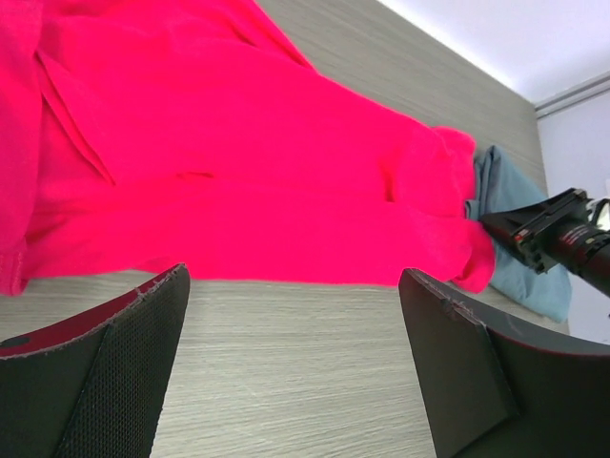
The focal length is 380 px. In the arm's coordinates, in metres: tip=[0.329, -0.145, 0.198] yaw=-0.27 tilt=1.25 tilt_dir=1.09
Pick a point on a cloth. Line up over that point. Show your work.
Cloth: at (178, 135)
Going straight down, the gripper lands at: (172, 313)
Error right in the image ≈ -0.014 m
Error up in the image ≈ 0.147 m
Image right, in the arm's axes = (cos(yaw), sin(yaw)) = (cos(-0.27), sin(-0.27)) = (0.964, -0.267)
Image up, in the arm's axes = (-sin(yaw), cos(yaw)) = (0.267, 0.964)
Move = error right · image right + error up · image up = -0.014 · (0.964, -0.267) + 0.147 · (0.267, 0.964) = (0.026, 0.145) m
Goal = tip + move = (0.329, -0.145) + (0.026, 0.145) = (0.355, 0.000) m
Length of the move = √(0.026² + 0.145²) = 0.147 m
Already lined up (within 0.02 m)? 0.147 ≥ 0.02, so no
